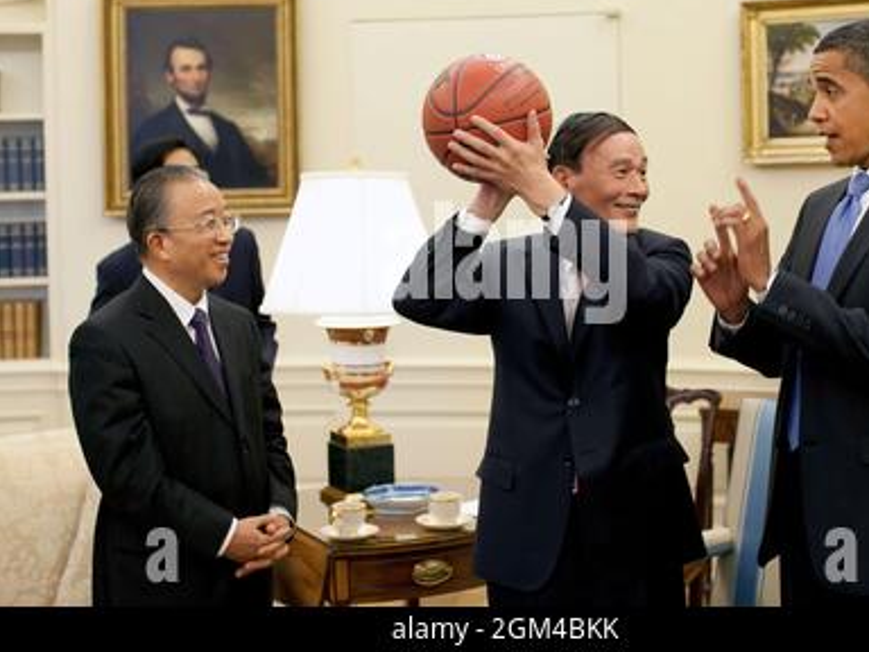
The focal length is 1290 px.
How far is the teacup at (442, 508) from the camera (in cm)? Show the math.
Endpoints: (428, 508), (461, 508)
True size: about 10.1 cm
Size in the image = 461 - 428 = 33 px
Distance from the camera = focal length * true size / size in the image = 1290 * 10.1 / 33 = 394.8 cm
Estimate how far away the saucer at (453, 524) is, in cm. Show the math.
Endpoints: (414, 521), (473, 522)
True size: about 17.9 cm
Size in the image = sqrt((473 - 414)^2 + (522 - 521)^2) = 59 px
Distance from the camera = focal length * true size / size in the image = 1290 * 17.9 / 59 = 391.4 cm
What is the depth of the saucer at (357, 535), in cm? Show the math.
Endpoints: (320, 534), (379, 530)
True size: about 17.4 cm
Size in the image = sqrt((379 - 320)^2 + (534 - 530)^2) = 59 px
Distance from the camera = focal length * true size / size in the image = 1290 * 17.4 / 59 = 380.4 cm
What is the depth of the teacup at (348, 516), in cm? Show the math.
Endpoints: (348, 496), (348, 536)
True size: about 12.0 cm
Size in the image = 536 - 496 = 40 px
Distance from the camera = focal length * true size / size in the image = 1290 * 12.0 / 40 = 387.0 cm
